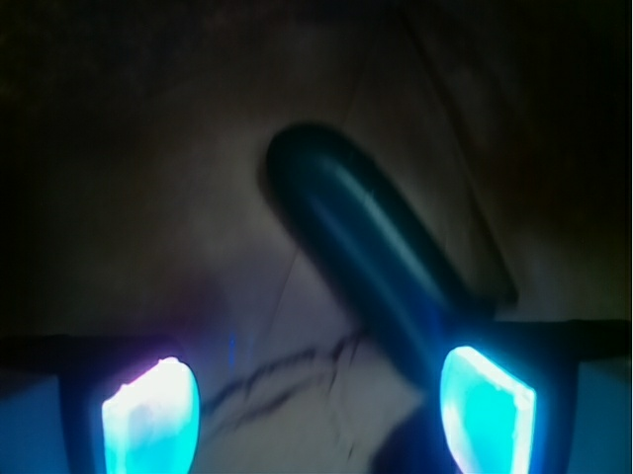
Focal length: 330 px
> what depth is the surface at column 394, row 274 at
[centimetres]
About 9.7 centimetres from the camera.
